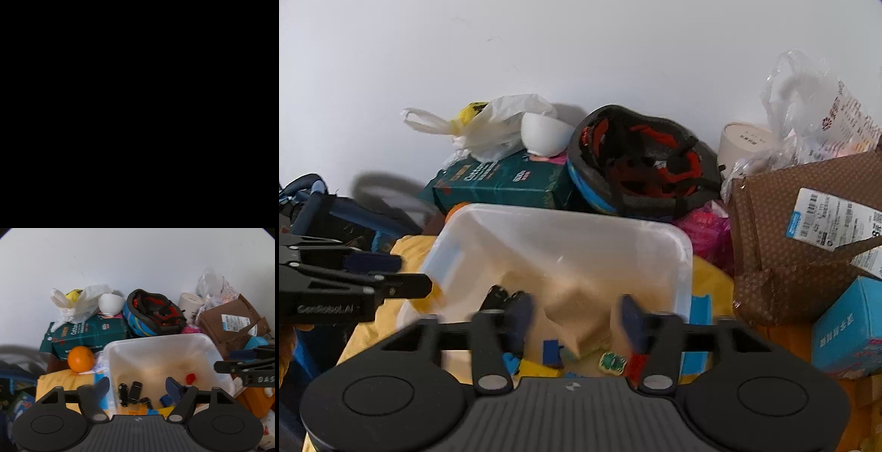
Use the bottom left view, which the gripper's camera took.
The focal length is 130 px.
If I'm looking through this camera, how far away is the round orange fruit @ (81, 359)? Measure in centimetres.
approximately 34.7 centimetres

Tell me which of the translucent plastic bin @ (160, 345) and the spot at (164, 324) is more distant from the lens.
the spot at (164, 324)

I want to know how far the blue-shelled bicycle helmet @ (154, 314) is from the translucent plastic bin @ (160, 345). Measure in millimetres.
approximately 293 millimetres

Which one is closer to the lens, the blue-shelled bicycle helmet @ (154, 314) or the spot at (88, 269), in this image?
the spot at (88, 269)

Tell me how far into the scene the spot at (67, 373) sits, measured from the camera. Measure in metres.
approximately 0.349 metres

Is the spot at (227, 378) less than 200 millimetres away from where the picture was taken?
nope

